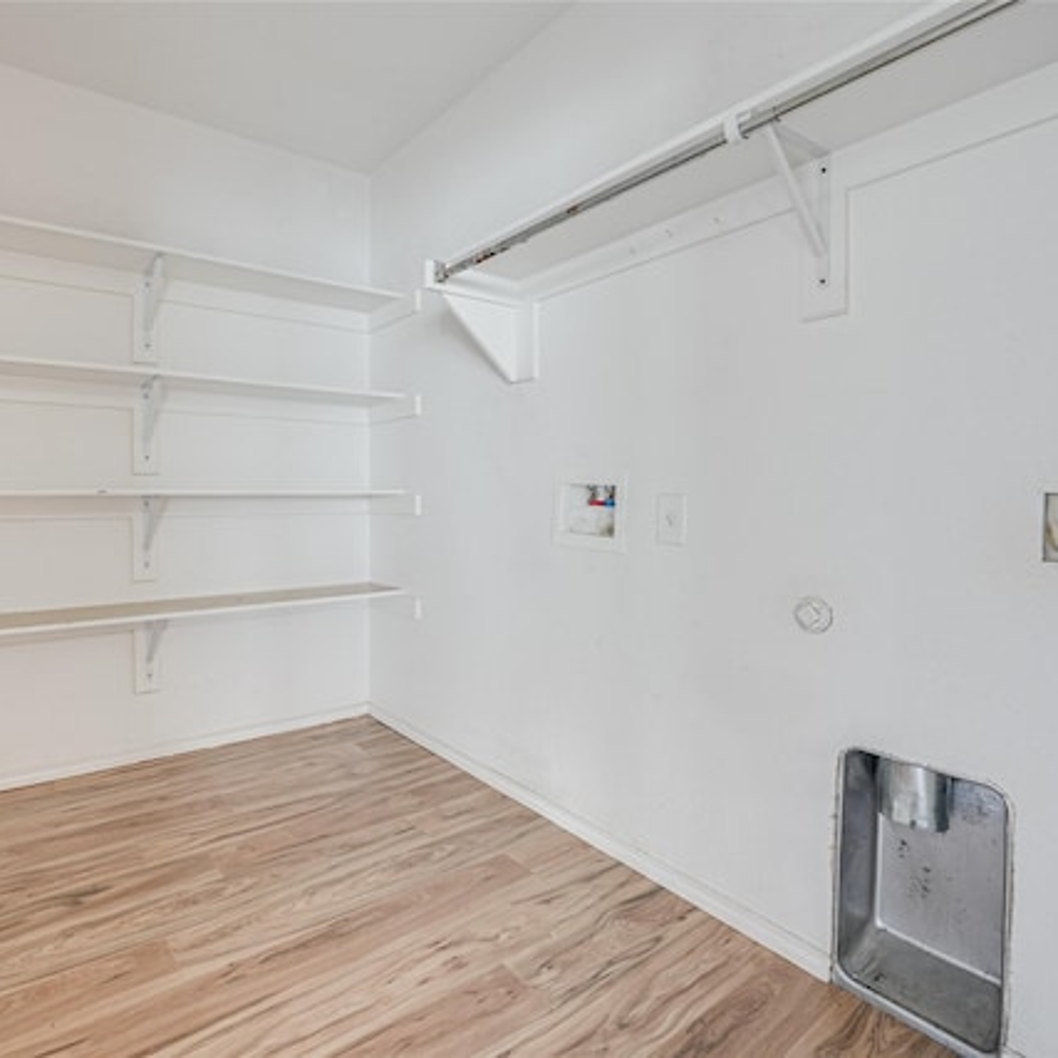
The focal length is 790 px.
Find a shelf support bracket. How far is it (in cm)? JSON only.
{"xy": [796, 192], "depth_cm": 130.1}
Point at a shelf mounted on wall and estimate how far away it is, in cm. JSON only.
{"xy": [18, 377], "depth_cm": 206.5}
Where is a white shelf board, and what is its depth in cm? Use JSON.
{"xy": [8, 234], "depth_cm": 192.7}
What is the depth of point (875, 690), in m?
1.338
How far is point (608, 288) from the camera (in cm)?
174.3
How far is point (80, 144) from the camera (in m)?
2.169
